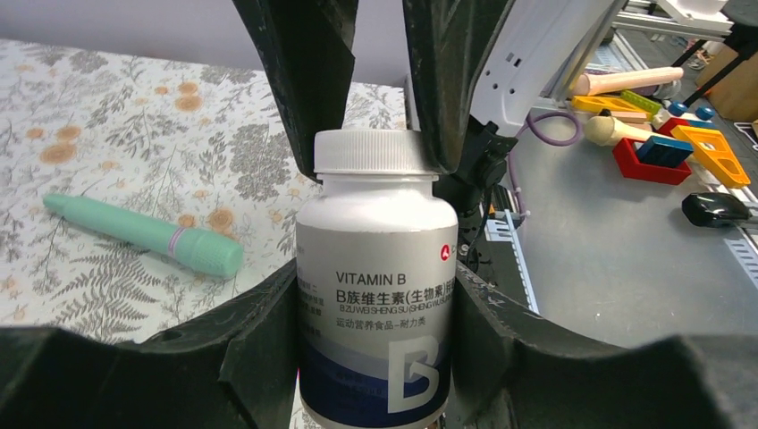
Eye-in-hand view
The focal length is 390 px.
Question: Measure the straight-line distance from the white cap located at [351, 151] to the white bottle located at [377, 228]. In cm, please.
Answer: Around 2.2 cm.

Question: Measure the white cap located at [351, 151] for me, longest side. In cm, please.
Answer: Best guess, 3.1 cm.

Question: Does a 2.7 cm opening suffice to grasp the white cap located at [351, 151] across its width?
Answer: yes

